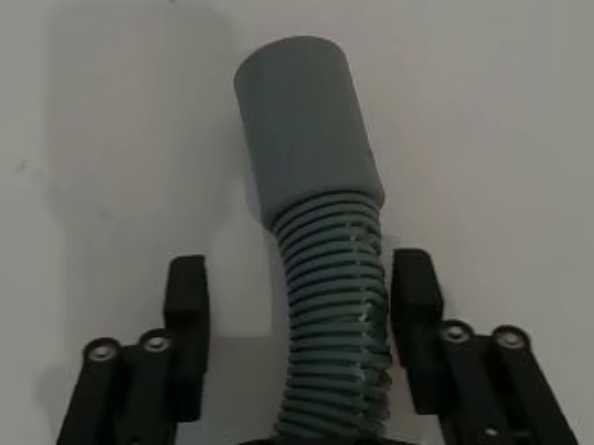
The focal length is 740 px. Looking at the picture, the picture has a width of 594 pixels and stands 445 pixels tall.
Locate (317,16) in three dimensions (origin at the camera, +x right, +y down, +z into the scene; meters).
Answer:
(0.005, -0.050, 0.179)

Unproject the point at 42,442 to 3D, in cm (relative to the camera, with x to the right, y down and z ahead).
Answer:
(-5.1, 4.4, 14.9)

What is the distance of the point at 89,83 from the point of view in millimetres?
171

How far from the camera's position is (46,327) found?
155 millimetres

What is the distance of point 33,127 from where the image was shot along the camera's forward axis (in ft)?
0.550

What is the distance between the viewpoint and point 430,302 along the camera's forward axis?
15.4 centimetres

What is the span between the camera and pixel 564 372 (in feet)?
0.518

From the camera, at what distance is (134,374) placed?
145 millimetres

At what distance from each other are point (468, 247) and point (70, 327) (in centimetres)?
8.7

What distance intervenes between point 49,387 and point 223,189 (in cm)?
5.6

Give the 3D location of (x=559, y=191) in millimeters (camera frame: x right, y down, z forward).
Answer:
(59, -7, 170)

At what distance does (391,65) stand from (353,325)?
6.4 centimetres

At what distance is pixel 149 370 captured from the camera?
0.144m

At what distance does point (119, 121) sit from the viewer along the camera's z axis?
169mm

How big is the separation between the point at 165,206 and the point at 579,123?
0.322 feet

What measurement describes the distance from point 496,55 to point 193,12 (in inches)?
2.91

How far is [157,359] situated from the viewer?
0.480 ft

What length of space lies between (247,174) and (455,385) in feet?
0.209
